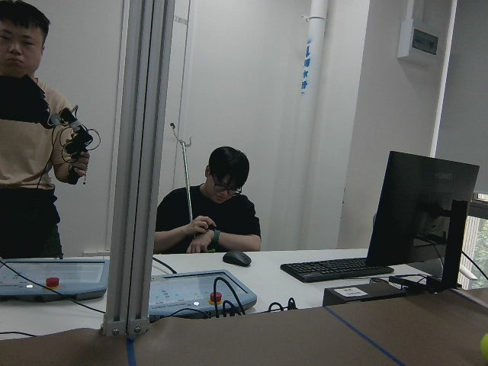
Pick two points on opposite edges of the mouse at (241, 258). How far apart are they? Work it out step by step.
True size ~ 10.0 cm
Endpoints: (224, 254), (251, 261)
Apparent size = sqrt((251 - 224)**2 + (261 - 254)**2) = 28 px
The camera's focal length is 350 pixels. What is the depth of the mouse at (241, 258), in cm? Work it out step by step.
Distance = focal length * true size / apparent size = 350 * 10.0 / 28 = 125.0 cm
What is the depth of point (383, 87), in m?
2.383
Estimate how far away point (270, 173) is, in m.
2.859
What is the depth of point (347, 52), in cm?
238.5
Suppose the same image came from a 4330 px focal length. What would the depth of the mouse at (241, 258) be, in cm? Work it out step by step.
Distance = focal length * true size / apparent size = 4330 * 10.0 / 28 = 1546.4 cm
